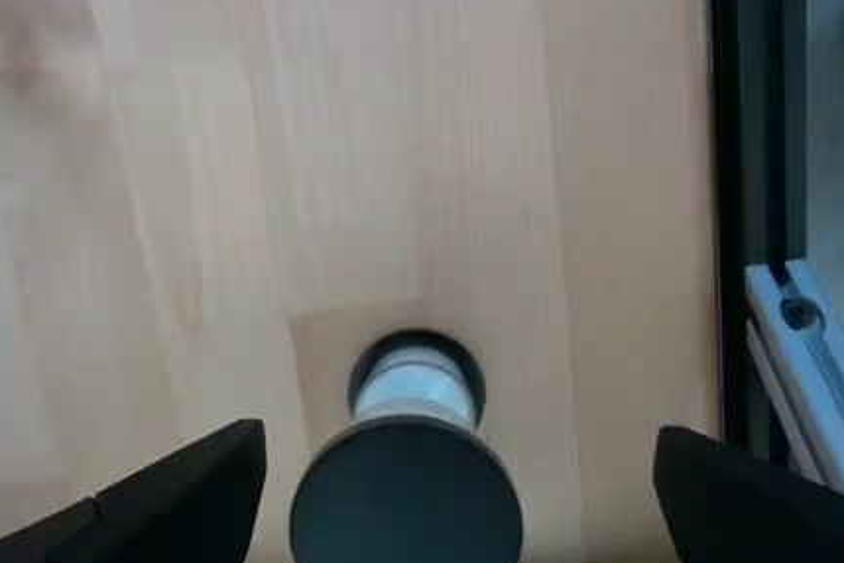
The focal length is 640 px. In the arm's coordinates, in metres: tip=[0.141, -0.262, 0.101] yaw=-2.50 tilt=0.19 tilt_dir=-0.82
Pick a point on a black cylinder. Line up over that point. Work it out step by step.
Black cylinder: pixel (408, 518)
Spot straight below the gripper: (453, 435)
Error right in the image ≈ -0.008 m
Error up in the image ≈ -0.016 m
Image right, in the arm's axes = (cos(yaw), sin(yaw)) = (cos(-2.50), sin(-2.50)) = (-0.801, -0.598)
Image up, in the arm's axes = (-sin(yaw), cos(yaw)) = (0.598, -0.801)
Move = error right × image right + error up × image up = -0.008 × (-0.801, -0.598) + (-0.016) × (0.598, -0.801) = (-0.003, 0.018) m
New position = tip + move = (0.141, -0.262) + (-0.003, 0.018) = (0.138, -0.244) m
Distance to move = √((-0.003)² + 0.018²) = 0.018 m
Lined up before the move (within 0.02 m)? 0.018 < 0.02, so yes
